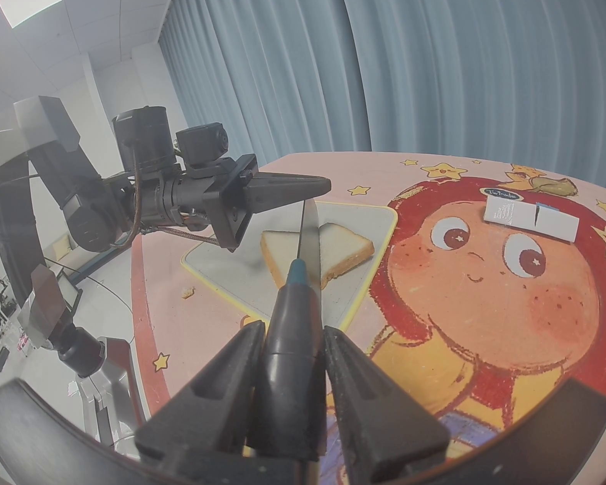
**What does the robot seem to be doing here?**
It seems to be cutting bread with a knife.

**how far apart the spot at 353,234 and the pale cutting board located at 234,275
Report lengths in m.**
0.140

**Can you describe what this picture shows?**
A gripper holds a knife over sliced bread on a pale board, with another robot arm alongside, on a table covered with a cartoon-character print in front of a curtain.

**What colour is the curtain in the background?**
The curtain is greyish blue.

